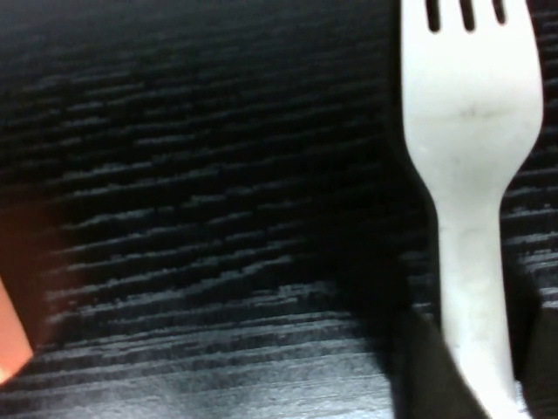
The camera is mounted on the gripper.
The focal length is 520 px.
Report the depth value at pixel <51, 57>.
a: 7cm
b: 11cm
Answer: b
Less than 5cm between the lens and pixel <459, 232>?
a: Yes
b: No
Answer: b
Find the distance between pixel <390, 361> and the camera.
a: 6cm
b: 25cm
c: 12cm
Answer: c
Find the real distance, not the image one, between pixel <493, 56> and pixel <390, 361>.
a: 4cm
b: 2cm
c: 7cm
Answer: c
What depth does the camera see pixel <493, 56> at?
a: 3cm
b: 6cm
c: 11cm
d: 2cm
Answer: c
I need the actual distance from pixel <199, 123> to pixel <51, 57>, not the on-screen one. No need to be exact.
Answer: 3cm
